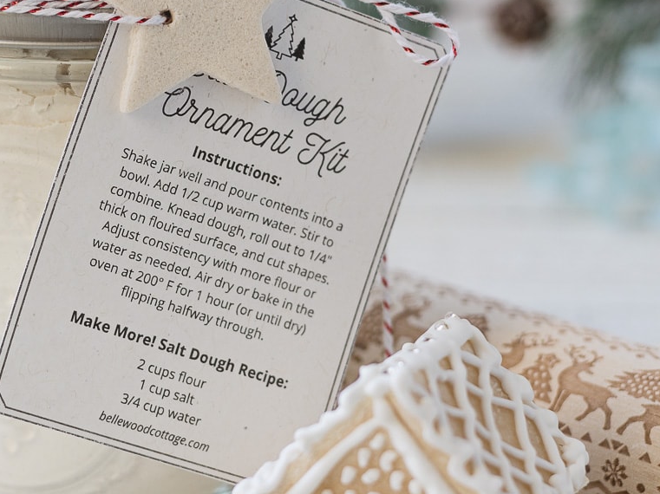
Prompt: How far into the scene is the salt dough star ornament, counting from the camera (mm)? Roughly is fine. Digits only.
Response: 405

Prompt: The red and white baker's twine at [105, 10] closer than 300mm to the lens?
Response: no

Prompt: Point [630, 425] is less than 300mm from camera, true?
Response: no

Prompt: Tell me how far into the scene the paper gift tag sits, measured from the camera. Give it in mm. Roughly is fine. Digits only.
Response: 418

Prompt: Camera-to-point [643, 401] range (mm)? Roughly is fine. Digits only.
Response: 434

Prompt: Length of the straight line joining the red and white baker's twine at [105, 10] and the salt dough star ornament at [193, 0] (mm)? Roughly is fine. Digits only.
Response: 17

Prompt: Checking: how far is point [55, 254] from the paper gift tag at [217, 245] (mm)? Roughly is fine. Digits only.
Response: 32

